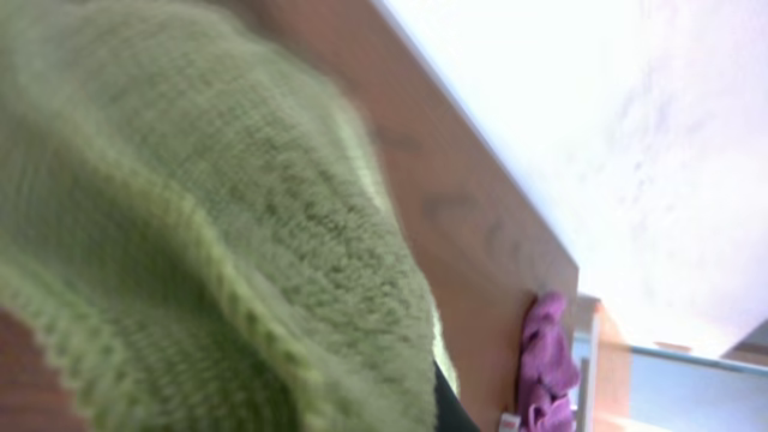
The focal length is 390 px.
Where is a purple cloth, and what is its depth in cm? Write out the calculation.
Location: (547, 378)
Opposite edges: (521, 362), (573, 362)
Size in the image = 573 − 521 = 52 px
True size ≈ 6.8 cm
Distance = focal length × true size ÷ size in the image = 390 × 6.8 ÷ 52 = 51.0 cm
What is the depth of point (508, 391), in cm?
48.5
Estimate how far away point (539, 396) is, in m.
0.483
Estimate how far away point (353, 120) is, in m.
0.247
